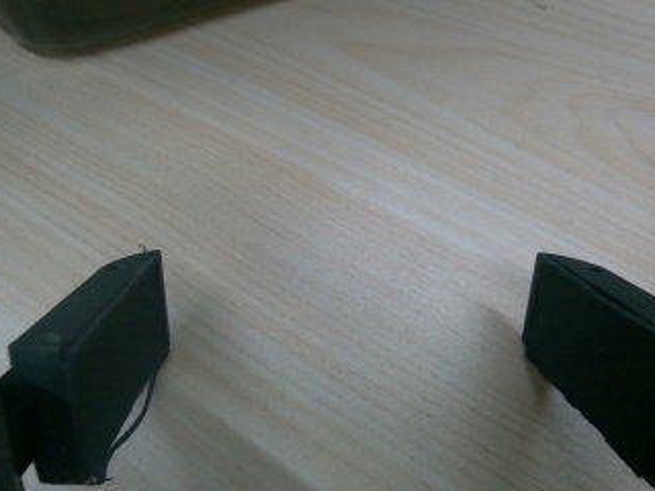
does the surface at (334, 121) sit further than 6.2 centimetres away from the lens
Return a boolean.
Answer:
True
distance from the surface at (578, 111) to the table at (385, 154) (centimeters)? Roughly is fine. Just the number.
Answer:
6
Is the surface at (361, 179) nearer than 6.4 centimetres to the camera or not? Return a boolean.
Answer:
False
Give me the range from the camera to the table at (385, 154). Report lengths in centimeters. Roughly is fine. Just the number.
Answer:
13
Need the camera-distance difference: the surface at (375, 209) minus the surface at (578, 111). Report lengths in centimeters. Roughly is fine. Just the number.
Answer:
-2
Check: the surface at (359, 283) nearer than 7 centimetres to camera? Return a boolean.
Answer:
False
